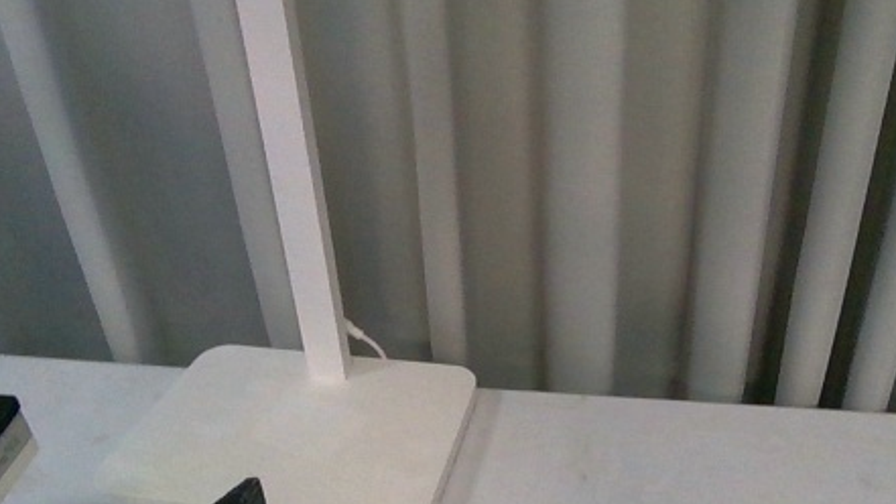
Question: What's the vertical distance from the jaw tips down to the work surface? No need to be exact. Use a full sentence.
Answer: The tool tip's height over the work surface is 270 mm.

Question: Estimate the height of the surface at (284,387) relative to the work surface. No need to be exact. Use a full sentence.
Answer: Relative to the work surface, the height of the surface at (284,387) is 17 mm.

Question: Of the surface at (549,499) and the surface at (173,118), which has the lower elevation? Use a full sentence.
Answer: The one that's lower is the surface at (549,499).

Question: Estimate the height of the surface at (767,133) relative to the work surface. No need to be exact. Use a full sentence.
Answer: The surface at (767,133) is 194 mm above the work surface.

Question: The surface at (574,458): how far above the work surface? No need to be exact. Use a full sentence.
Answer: Measured up from the work surface, the surface at (574,458) is at 0 mm.

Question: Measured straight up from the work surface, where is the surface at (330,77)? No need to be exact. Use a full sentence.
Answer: Relative to the work surface, the height of the surface at (330,77) is 213 mm.

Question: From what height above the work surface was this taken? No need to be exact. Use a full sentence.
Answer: The camera is 339 mm above the work surface.

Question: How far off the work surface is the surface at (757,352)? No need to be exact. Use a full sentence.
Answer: Measured up from the work surface, the surface at (757,352) is at 18 mm.

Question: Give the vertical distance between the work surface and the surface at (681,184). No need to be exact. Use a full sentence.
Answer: The surface at (681,184) is 146 mm above the work surface.

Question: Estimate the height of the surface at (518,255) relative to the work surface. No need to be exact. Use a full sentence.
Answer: Measured up from the work surface, the surface at (518,255) is at 86 mm.

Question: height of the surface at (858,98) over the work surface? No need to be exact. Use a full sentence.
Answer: The surface at (858,98) is 221 mm above the work surface.

